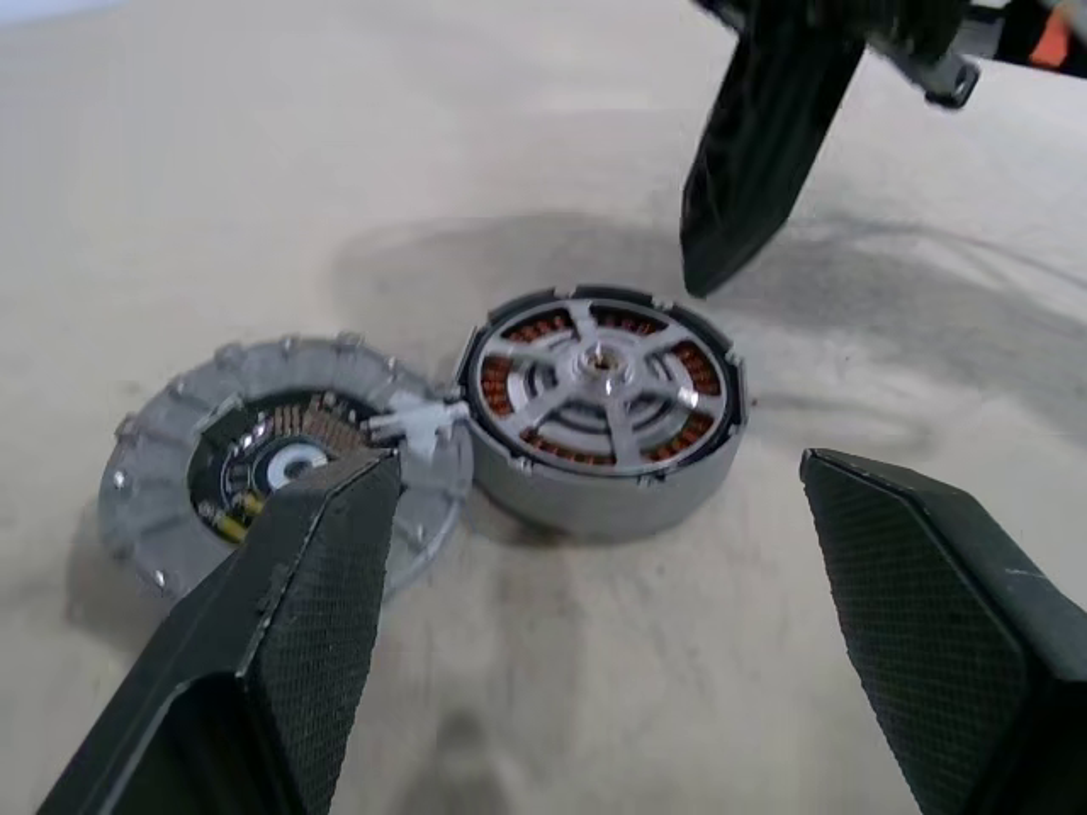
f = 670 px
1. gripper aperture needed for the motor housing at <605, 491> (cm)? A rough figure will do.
8 centimetres
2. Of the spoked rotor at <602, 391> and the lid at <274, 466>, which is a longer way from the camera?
I'd go with the spoked rotor.
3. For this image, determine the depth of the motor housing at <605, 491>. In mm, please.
I'd say 177 millimetres.
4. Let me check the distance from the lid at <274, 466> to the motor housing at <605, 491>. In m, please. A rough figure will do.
Around 0.08 metres.
